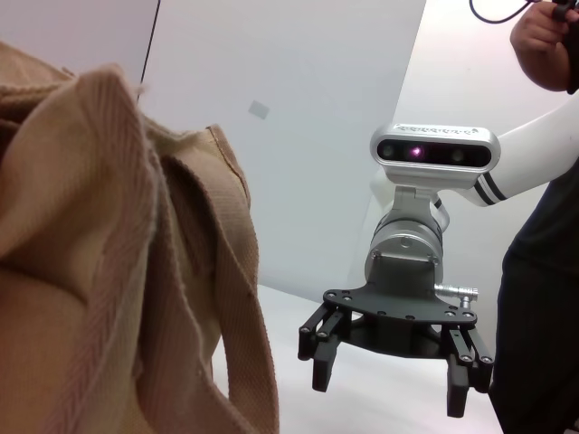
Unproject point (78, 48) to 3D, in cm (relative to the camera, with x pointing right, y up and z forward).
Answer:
(-26.6, 22.2, 72.1)

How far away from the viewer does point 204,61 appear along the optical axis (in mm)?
812

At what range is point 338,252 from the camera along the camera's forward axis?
0.85 metres

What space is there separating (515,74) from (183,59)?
1118mm

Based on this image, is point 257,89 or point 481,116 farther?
point 481,116

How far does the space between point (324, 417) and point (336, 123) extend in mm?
461

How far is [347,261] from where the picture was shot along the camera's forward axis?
85.4cm

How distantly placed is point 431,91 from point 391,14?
32.92 inches

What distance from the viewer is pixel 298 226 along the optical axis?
845 mm

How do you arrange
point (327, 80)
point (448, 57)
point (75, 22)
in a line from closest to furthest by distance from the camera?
point (75, 22) < point (327, 80) < point (448, 57)

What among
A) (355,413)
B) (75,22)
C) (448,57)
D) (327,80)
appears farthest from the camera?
(448,57)

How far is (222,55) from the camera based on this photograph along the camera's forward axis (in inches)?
31.92

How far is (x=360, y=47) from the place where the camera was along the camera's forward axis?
805 mm

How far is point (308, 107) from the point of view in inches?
32.30

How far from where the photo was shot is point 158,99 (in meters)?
0.82

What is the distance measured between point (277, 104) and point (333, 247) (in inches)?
9.19

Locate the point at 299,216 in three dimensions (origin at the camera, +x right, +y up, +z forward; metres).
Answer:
(0.025, 0.004, 0.843)

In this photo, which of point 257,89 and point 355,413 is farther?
point 257,89

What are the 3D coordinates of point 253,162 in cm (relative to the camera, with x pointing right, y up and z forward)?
(-4.5, 8.7, 83.3)

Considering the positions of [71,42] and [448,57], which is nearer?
[71,42]

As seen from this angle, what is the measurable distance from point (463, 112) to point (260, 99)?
959 millimetres

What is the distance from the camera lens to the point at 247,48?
2.652ft

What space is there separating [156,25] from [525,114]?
3.840 feet
